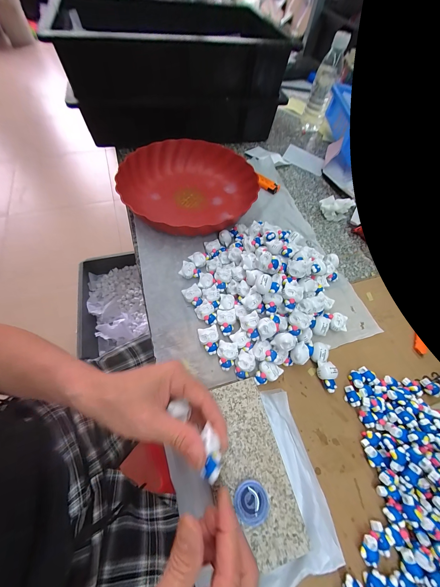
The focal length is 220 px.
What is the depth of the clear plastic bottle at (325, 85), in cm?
55.6
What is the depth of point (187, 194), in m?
0.388
